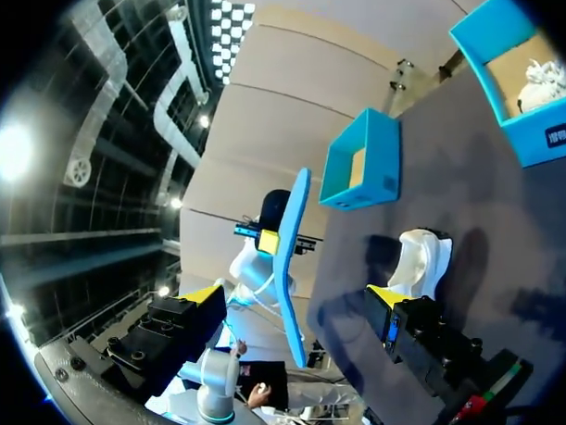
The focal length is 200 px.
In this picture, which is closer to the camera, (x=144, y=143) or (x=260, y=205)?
(x=260, y=205)

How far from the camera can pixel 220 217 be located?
1757 millimetres

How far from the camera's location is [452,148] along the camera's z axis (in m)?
0.323

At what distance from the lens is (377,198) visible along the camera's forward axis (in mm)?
578

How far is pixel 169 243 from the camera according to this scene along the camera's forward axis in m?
5.755

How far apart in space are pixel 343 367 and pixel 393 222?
1.807 feet

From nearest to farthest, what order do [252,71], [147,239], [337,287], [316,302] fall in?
1. [337,287]
2. [316,302]
3. [252,71]
4. [147,239]

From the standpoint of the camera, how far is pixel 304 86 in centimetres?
179.4

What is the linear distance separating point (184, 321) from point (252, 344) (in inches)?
87.73

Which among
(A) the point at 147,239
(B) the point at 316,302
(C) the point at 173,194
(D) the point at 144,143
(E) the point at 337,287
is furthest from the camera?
(C) the point at 173,194

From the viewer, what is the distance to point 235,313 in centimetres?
183.7

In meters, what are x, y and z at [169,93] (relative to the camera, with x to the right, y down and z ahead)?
(-3.104, -3.169, 3.856)

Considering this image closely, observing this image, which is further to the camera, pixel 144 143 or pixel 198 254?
pixel 144 143

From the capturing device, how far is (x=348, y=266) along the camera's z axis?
73.7 centimetres

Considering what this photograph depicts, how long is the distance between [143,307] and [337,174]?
292.78 inches

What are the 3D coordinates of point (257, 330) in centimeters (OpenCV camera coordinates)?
(-29.1, 127.2, 183.5)

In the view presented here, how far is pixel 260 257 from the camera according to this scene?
475 millimetres

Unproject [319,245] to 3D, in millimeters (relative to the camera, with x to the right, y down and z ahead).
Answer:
(355, 329, 1883)

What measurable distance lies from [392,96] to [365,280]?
2.302 meters

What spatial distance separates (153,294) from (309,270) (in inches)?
263.80

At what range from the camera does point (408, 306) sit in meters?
0.064

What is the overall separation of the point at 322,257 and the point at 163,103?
544.8 cm

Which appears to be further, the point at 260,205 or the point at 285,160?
the point at 285,160
